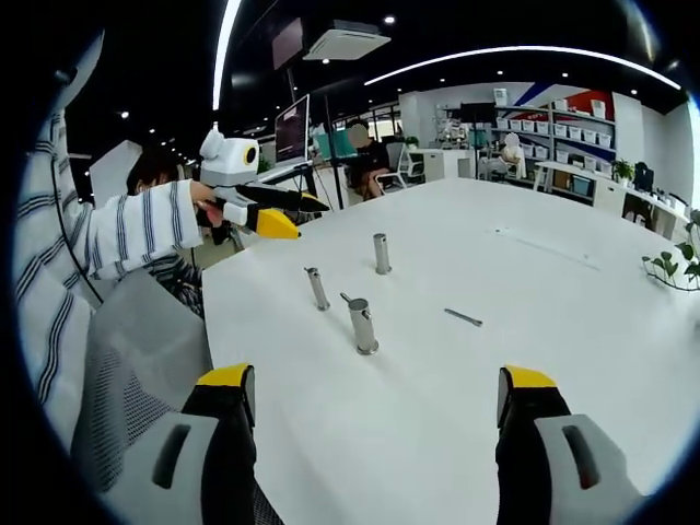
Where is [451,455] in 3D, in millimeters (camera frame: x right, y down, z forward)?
(69, 150, 131)

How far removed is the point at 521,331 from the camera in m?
0.224

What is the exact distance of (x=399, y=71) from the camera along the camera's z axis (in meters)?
3.557

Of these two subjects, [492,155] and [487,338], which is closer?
[487,338]

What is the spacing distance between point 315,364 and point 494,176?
4.476 metres

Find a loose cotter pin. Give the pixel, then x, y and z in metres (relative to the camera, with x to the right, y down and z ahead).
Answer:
[464, 317], at (0.123, 0.062, 0.266)

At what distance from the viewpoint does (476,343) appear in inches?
8.96

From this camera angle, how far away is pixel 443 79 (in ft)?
13.106

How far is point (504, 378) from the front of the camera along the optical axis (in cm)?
11.9

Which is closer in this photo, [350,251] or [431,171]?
[350,251]

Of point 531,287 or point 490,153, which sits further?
point 490,153

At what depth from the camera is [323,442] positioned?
0.158 metres

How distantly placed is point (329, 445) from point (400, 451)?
61 mm

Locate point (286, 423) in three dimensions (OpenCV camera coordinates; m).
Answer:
(-0.076, 0.148, 0.175)

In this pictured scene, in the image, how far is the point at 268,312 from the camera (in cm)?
33.2

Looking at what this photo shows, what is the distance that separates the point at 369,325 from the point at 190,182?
30.1cm

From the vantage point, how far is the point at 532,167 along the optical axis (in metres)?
3.552

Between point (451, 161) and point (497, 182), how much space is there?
3.853 ft
